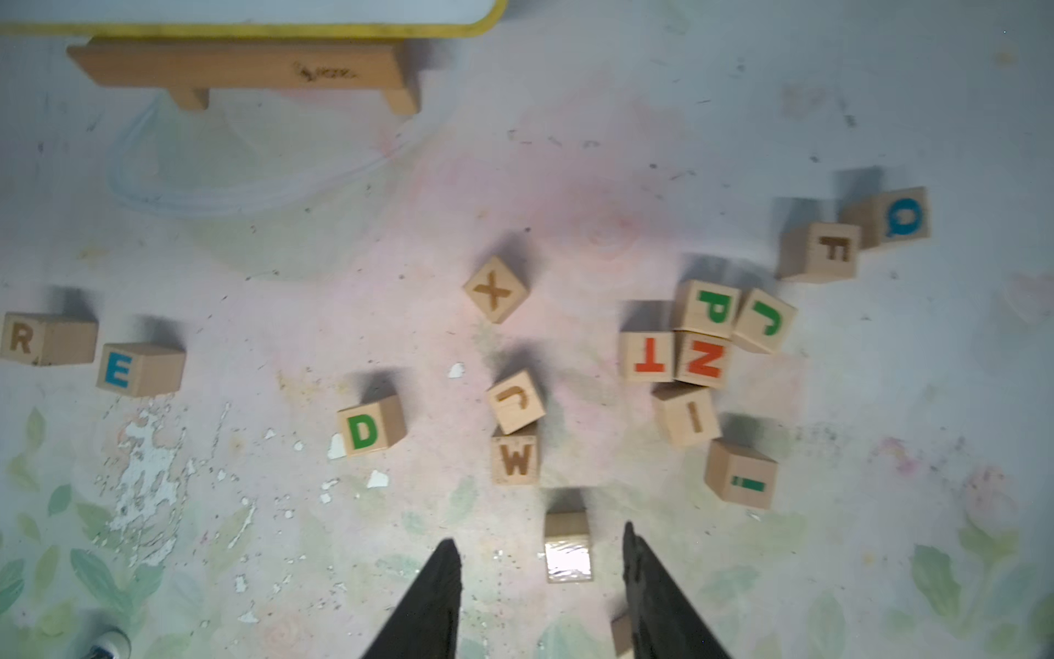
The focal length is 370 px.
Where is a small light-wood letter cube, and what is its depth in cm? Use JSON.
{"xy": [495, 289], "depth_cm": 23.6}
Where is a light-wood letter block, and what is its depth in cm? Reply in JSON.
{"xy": [140, 369], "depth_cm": 25.2}
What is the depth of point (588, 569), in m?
0.24
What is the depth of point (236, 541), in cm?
28.0
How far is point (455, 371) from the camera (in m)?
0.27
